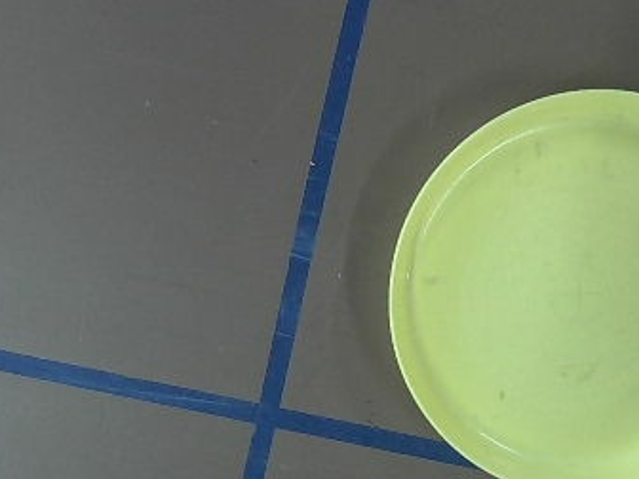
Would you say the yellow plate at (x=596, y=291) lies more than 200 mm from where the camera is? yes
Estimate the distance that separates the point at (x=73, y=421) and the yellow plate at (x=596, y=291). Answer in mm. 251 mm
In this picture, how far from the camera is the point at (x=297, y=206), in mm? 406 mm
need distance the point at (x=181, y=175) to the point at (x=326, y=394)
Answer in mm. 122 mm
